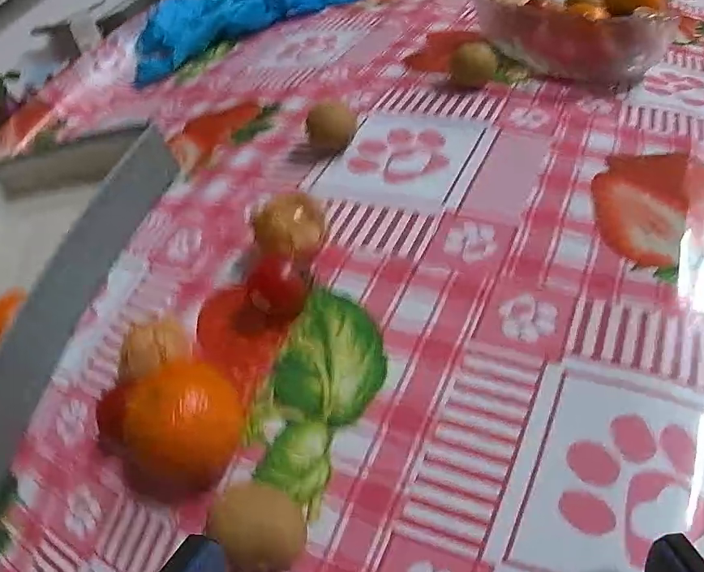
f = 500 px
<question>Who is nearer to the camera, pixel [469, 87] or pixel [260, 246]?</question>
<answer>Pretty sure it's pixel [260, 246].</answer>
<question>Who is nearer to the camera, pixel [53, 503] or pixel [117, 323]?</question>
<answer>Pretty sure it's pixel [53, 503].</answer>
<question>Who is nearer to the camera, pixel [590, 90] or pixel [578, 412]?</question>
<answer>Pretty sure it's pixel [578, 412].</answer>
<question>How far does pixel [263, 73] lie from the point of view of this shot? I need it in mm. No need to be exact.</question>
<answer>It's roughly 335 mm from the lens.</answer>
